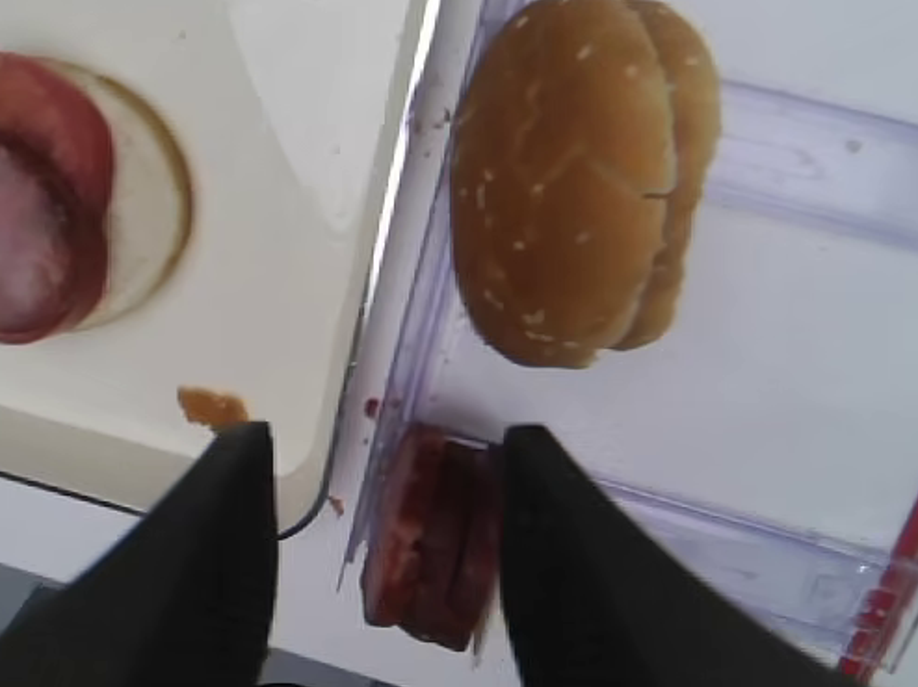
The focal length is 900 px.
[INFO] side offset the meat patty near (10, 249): Left: 4 inches
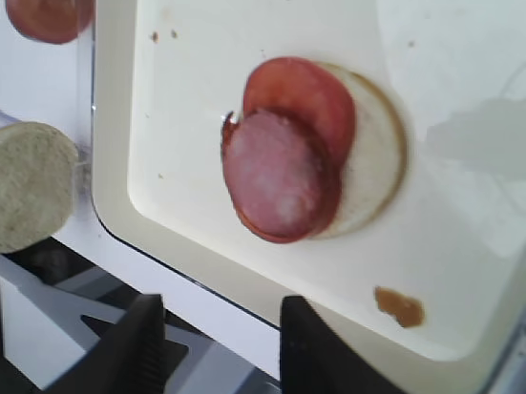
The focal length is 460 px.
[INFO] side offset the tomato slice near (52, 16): Left: 4 inches
